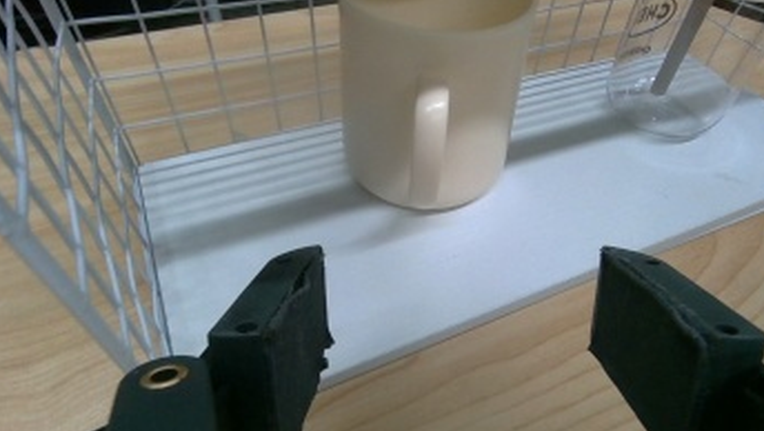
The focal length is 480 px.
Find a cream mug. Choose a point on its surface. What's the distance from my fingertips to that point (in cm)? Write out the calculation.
Where the fingertips would meet: at (454, 285), depth ~ 11.4 cm
Cream mug: at (434, 38), depth ~ 17.1 cm
Ahead = object depth - fingertip depth = 17.1 - 11.4 = 5.7 cm
Right of the fingertips ~ -0.2 cm
Down from the fingertips ~ -8.4 cm
Total distance = sqrt(ahead**2 + right**2 + down**2) = sqrt(5.7**2 + (-0.2)**2 + (-8.4)**2) = 10.2 cm
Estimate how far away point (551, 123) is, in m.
0.294
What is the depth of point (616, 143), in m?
0.285
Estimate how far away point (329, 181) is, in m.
0.249
